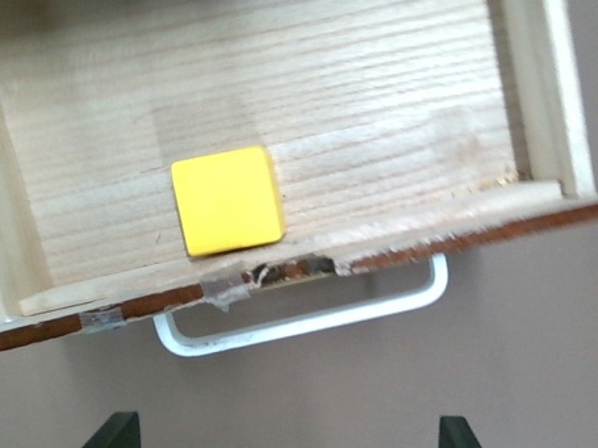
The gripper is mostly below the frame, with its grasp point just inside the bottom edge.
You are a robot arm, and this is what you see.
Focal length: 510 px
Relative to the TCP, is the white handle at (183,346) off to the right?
No.

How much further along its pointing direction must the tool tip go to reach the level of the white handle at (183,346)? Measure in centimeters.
12.3 centimeters.

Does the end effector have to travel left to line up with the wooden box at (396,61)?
No.

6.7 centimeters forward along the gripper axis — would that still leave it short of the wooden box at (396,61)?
Yes.

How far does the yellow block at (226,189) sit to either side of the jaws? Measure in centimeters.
4.0 centimeters left.

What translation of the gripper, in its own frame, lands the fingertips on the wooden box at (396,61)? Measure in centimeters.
5.3 centimeters right, 15.2 centimeters up and 15.7 centimeters forward.

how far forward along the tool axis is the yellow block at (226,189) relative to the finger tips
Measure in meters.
0.106 meters.

